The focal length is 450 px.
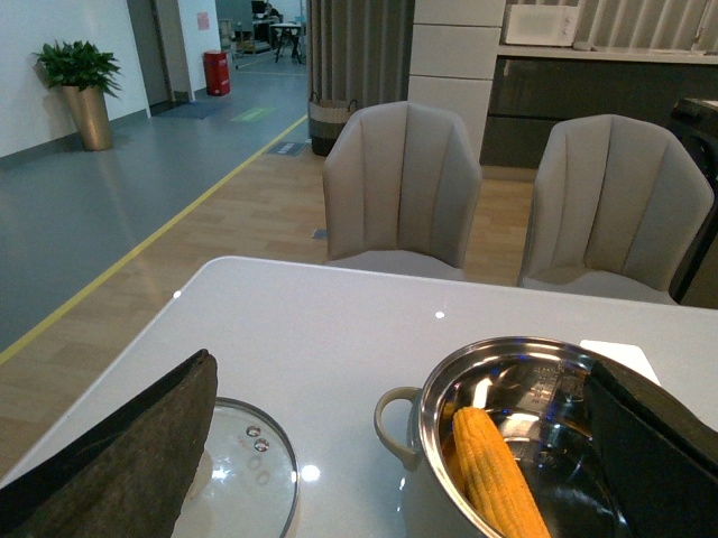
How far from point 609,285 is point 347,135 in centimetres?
93.8

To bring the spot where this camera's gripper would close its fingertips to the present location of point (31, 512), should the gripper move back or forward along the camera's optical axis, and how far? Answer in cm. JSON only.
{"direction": "back", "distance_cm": 4.5}

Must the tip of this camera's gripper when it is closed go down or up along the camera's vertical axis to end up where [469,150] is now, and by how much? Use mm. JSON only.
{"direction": "up", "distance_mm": 387}

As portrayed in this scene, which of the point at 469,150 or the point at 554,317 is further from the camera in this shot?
the point at 469,150

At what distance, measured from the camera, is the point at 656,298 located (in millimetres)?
1317

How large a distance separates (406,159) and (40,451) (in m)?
1.200

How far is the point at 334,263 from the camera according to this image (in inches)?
57.63

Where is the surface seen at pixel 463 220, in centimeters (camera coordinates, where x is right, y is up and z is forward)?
(32.3, 16.9, 136.7)

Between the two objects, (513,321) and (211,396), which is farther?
(513,321)

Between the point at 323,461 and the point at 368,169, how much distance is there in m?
1.087

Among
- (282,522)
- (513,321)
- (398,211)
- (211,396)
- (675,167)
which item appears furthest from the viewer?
(398,211)

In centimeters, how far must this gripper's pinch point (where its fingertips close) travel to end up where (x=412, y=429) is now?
29.3

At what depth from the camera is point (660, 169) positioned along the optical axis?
4.022 ft

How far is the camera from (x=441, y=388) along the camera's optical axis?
0.402 meters

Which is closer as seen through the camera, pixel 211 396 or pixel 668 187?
pixel 211 396

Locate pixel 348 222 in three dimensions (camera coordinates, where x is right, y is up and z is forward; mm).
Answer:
(-32, 175, 1475)

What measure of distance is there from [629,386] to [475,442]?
0.328 meters

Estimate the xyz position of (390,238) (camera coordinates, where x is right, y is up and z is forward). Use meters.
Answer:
(0.114, 0.130, 1.558)

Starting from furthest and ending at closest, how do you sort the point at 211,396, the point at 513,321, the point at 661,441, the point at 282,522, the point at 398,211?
the point at 398,211, the point at 513,321, the point at 282,522, the point at 211,396, the point at 661,441

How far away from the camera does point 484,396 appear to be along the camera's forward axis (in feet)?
1.460

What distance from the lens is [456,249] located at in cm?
142.8

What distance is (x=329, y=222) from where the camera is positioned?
57.37 inches

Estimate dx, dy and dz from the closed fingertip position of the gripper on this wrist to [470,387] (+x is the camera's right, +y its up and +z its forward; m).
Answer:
(0.100, -0.087, 0.332)

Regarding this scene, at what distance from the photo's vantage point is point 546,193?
128.5 cm

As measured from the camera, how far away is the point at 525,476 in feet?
1.450

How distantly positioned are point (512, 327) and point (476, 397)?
0.999 feet
